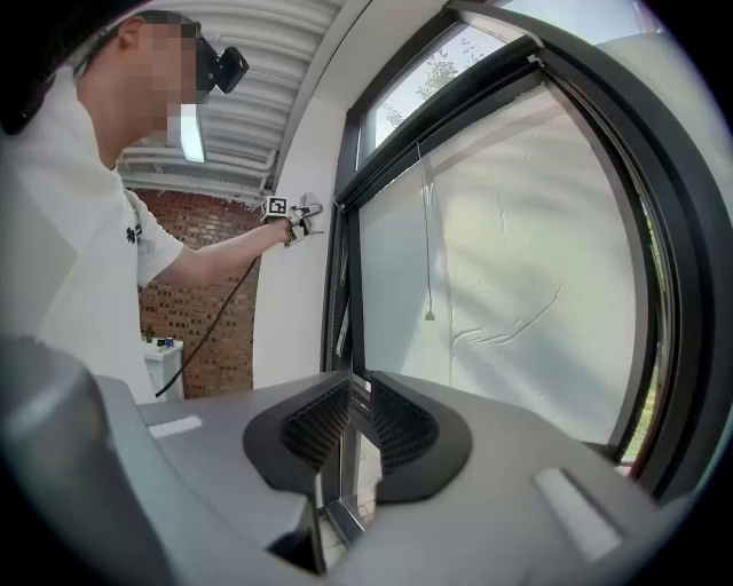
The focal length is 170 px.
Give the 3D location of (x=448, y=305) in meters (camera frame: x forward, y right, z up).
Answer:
(0.377, 0.191, -0.038)

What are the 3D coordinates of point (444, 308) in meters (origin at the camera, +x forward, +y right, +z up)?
(0.384, 0.185, -0.047)

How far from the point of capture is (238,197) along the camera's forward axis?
151.4cm

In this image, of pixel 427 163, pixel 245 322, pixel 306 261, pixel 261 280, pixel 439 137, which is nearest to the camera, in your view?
pixel 439 137

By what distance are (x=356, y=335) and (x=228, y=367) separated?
1554 mm

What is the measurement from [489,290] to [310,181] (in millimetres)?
808

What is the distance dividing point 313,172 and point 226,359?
68.93 inches

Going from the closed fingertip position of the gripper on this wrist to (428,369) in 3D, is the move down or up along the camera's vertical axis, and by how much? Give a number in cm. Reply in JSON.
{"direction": "down", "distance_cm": 15.7}

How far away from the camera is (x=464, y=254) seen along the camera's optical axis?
343 millimetres

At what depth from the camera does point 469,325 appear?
13.11 inches

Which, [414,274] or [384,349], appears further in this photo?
[384,349]

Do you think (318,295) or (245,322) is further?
(245,322)

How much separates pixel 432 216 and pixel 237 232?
190.7 cm

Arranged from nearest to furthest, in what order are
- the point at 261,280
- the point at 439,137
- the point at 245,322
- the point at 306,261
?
1. the point at 439,137
2. the point at 261,280
3. the point at 306,261
4. the point at 245,322

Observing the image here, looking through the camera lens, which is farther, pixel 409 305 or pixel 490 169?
pixel 409 305

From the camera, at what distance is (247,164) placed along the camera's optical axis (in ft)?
4.11

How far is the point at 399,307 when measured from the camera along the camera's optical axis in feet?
1.68

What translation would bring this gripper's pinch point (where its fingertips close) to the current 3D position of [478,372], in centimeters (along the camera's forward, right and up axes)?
(19.8, 24.2, -12.4)

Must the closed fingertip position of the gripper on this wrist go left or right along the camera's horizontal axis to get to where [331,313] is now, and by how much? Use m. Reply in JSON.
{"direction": "left", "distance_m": 0.121}

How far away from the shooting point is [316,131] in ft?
2.43

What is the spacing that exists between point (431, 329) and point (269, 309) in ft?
1.74

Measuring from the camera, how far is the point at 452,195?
13.97 inches

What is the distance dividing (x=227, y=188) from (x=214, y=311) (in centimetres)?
129.1

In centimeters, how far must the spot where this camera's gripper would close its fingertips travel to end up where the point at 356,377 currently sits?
60.1

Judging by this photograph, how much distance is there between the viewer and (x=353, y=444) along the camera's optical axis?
0.63 metres

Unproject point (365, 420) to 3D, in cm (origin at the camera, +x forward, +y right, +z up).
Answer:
(37.4, -0.1, -33.3)

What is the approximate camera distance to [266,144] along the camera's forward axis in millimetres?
1248
